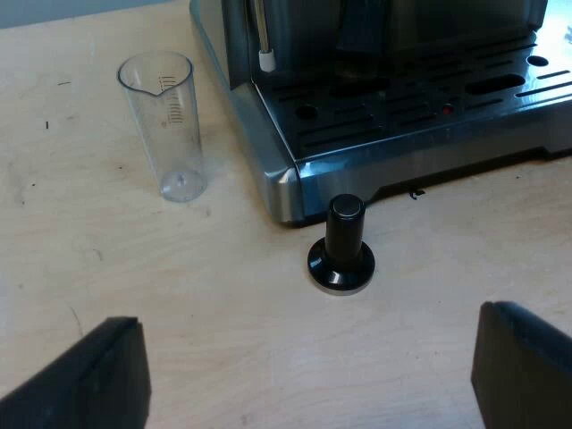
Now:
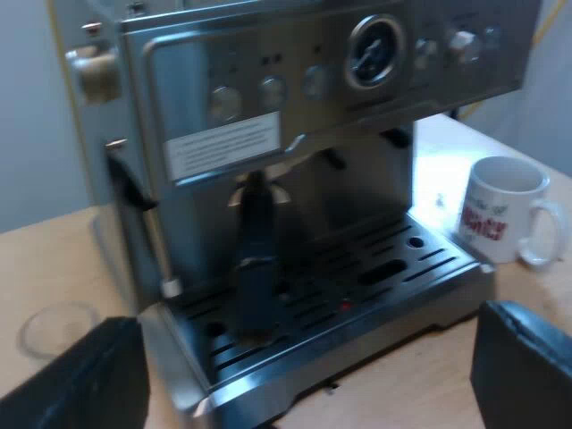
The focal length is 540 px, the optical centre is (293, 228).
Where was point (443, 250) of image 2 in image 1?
[568, 72]
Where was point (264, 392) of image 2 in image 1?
[349, 176]
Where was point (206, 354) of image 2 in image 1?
[294, 132]
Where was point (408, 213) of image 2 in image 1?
[536, 31]
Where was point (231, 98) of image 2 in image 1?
out of view
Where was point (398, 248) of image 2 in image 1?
[516, 64]
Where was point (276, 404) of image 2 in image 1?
[358, 193]
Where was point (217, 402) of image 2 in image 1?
[301, 174]
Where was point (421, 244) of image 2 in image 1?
[544, 63]
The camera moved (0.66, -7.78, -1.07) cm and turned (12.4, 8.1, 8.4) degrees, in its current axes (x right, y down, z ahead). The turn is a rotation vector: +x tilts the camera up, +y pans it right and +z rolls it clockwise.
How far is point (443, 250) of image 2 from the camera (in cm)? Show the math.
Match in image 1: (568, 72)
Lens distortion: small
Without the rotation = (568, 72) rotated by (-12.4, -8.1, -8.4) degrees = (454, 169)
Parallax in y = 169 − 250 = -81 px
Pixels from centre = 169 − 228 = -59 px
Depth = (focal length × move down − pixels from centre × move ahead) ÷ parallax = (540 × (-7.78) − (-59) × (-1.07)) ÷ (-81) = (-4201.2 − 63.13) ÷ (-81) = -4264.33 ÷ (-81) = 52.6 cm
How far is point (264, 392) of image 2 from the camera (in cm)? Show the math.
Match in image 1: (349, 176)
Lens distortion: small
Without the rotation = (349, 176) rotated by (-12.4, -8.1, -8.4) degrees = (273, 291)
Parallax in y = 291 − 392 = -101 px
Pixels from centre = 291 − 228 = 63 px
Depth = (focal length × move down − pixels from centre × move ahead) ÷ parallax = (540 × (-7.78) − 63 × (-1.07)) ÷ (-101) = (-4201.2 − (-67.41)) ÷ (-101) = -4133.79 ÷ (-101) = 40.9 cm
